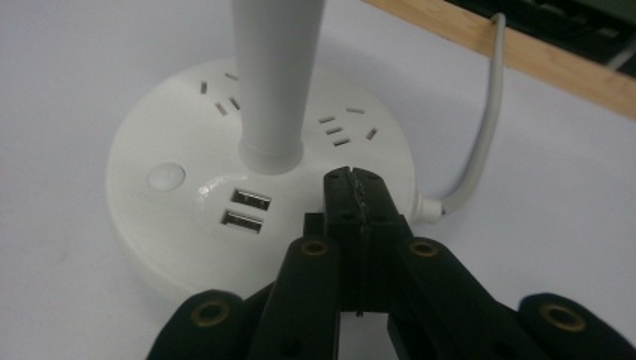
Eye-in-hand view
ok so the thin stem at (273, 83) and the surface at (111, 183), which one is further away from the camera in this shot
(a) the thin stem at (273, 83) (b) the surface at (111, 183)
(b) the surface at (111, 183)
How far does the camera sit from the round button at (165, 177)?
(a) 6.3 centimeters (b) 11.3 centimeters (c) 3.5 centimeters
(b) 11.3 centimeters
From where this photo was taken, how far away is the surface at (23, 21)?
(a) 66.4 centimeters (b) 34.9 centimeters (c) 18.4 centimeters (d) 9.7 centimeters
(c) 18.4 centimeters
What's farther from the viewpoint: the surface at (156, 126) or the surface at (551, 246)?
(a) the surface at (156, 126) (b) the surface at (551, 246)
(b) the surface at (551, 246)
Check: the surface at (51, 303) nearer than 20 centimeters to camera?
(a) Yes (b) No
(a) Yes
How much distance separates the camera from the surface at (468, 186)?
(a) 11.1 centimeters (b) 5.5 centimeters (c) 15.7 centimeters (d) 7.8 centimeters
(c) 15.7 centimeters
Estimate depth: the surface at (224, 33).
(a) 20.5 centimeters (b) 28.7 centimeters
(a) 20.5 centimeters
